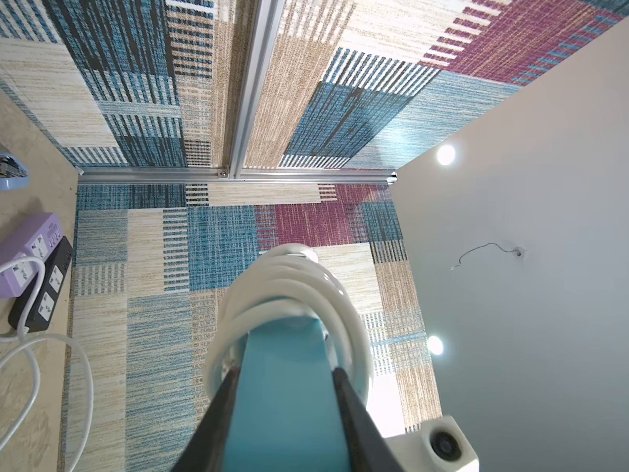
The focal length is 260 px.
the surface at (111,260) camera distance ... 595 mm
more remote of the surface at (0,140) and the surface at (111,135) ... the surface at (111,135)
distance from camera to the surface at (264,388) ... 89 mm
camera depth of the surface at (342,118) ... 610 mm
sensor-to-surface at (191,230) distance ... 683 mm
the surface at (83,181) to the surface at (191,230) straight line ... 276 mm
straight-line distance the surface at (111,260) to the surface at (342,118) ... 635 mm
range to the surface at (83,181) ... 593 mm
